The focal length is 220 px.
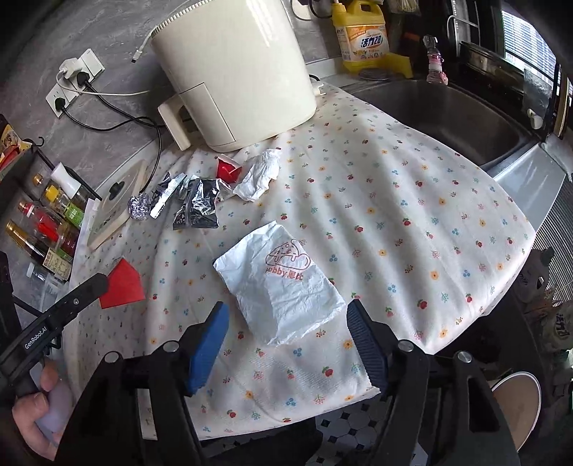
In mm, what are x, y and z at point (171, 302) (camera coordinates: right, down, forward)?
(-130, 64, 219)

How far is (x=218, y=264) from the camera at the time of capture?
0.666 feet

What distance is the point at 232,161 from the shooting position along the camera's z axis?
11.61 inches

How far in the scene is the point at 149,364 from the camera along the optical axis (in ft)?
0.197

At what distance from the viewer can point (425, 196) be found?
18.5cm

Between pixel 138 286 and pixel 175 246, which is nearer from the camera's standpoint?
pixel 138 286

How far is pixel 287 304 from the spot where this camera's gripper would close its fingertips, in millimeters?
18

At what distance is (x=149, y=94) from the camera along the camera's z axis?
13.75 inches

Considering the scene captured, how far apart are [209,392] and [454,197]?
297 millimetres

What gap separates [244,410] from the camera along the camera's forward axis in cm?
14.1

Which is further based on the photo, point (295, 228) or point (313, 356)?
point (295, 228)

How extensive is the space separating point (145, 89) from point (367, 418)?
4.652 feet

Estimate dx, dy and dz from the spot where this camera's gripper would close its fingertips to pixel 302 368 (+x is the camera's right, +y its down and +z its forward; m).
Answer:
(0.011, 0.057, 0.020)

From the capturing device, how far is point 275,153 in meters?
0.253

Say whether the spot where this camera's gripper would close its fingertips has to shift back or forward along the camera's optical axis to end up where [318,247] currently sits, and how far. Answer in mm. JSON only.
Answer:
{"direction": "forward", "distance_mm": 70}

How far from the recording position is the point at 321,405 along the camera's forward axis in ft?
0.438

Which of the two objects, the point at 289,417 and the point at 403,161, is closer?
the point at 289,417

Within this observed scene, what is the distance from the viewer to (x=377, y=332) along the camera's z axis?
80 mm

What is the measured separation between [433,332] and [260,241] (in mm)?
170

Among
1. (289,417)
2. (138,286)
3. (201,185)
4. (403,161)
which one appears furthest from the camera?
(201,185)

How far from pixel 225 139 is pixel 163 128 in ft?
0.912

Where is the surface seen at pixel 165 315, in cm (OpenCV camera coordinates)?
(-13.4, 7.8, 21.0)

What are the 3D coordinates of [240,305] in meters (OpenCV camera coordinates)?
(-0.039, 0.052, 0.182)

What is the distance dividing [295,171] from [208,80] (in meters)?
0.177

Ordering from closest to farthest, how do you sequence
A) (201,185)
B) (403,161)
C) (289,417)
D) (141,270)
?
(289,417), (403,161), (201,185), (141,270)

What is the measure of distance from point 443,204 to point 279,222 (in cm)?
17.1

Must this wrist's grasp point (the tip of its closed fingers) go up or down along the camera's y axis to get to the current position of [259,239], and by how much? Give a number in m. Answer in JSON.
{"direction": "up", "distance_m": 0.043}
